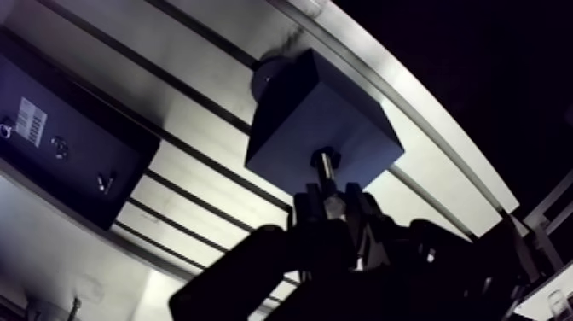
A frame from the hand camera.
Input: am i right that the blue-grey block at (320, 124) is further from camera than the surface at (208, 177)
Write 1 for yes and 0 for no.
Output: 0
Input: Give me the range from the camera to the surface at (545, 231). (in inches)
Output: It's 66.3 inches away.
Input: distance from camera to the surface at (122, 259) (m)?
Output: Close to 0.380 meters.
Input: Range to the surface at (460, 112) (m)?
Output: That's 1.253 meters.
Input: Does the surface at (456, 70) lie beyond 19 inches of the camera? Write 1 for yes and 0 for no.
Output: 1
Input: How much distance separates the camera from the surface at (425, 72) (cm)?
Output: The depth is 116.5 centimeters.
